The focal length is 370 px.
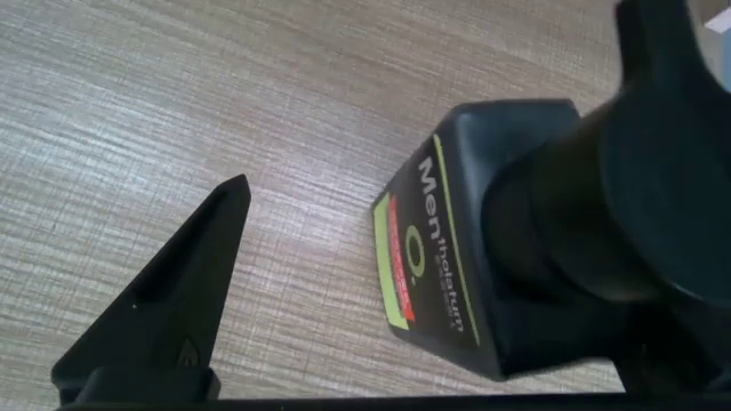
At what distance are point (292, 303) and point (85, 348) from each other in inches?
4.05

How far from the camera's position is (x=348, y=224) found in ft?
0.587

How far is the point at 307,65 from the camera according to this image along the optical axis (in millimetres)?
194

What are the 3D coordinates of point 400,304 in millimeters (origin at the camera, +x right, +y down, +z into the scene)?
(13, 38, 142)

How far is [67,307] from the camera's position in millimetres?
150

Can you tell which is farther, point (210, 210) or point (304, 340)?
point (304, 340)

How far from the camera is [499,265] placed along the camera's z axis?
8.5cm

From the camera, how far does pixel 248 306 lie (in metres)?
0.162

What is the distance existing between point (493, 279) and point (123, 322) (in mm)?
78

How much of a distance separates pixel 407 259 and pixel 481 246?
0.146 feet

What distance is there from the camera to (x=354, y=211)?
181mm

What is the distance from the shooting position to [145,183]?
0.166 m

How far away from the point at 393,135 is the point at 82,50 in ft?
0.504

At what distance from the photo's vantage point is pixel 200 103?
17.9cm

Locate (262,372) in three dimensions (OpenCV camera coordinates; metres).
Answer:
(-0.044, 0.072, 0.158)

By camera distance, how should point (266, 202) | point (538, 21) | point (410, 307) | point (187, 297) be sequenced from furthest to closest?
point (538, 21) > point (266, 202) > point (410, 307) > point (187, 297)

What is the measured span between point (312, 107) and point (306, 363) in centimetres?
12.1

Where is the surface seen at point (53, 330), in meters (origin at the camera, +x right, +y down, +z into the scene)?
(-0.124, 0.051, 0.147)

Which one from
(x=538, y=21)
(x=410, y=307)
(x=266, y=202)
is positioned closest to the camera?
(x=410, y=307)

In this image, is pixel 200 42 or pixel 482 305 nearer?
pixel 482 305

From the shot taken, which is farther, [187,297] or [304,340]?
[304,340]

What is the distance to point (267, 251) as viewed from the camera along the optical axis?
169 mm

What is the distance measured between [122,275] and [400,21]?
0.190 metres
